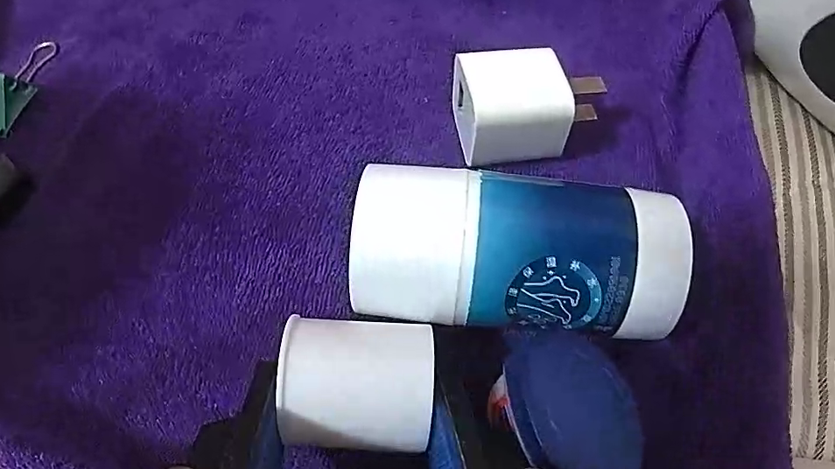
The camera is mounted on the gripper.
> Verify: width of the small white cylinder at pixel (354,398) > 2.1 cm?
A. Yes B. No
A. Yes
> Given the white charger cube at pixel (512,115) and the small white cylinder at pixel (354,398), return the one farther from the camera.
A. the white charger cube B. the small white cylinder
A. the white charger cube
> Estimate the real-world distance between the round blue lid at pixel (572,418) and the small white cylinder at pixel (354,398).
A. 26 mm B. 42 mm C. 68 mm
B. 42 mm
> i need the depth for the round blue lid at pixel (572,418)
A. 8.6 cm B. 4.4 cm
A. 8.6 cm
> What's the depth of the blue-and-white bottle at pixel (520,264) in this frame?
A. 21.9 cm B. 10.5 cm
B. 10.5 cm
